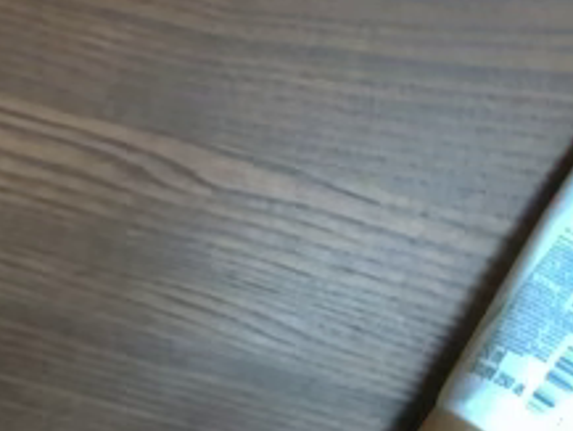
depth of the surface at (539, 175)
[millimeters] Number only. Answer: 329
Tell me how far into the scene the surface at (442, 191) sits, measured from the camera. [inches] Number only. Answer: 12.8
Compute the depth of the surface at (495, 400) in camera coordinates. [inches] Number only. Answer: 11.0
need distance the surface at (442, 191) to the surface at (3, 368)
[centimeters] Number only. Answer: 17.2
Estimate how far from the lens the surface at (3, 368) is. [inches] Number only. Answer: 11.7
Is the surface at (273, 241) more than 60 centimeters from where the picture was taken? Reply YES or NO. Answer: NO.
